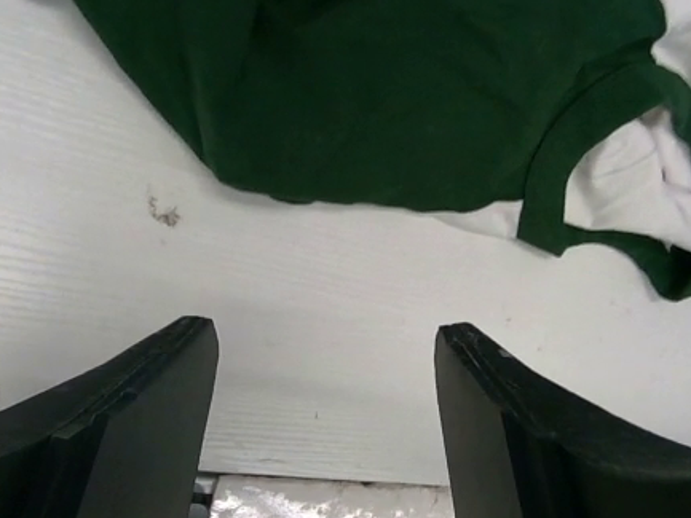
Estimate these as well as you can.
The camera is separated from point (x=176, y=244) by 30.3 centimeters.
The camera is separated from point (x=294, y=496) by 37.3 centimeters.
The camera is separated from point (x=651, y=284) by 41.6 centimeters.
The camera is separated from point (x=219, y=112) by 24.4 centimeters.
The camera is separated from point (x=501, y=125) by 29.0 centimeters.
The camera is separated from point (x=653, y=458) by 6.7 centimeters.
